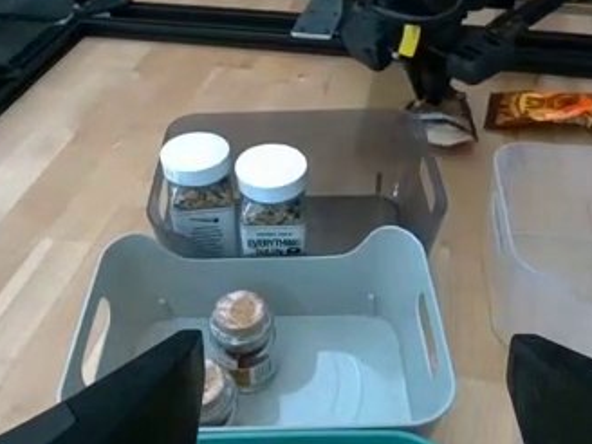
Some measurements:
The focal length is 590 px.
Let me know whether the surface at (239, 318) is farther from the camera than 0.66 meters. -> no
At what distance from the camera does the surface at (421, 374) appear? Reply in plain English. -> Somewhere near 0.338 meters.
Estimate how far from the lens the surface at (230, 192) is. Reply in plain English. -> Maybe 0.386 meters.
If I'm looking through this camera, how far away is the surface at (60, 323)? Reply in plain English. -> I'd say 0.417 meters.
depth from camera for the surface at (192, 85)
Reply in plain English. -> Its depth is about 0.677 meters.
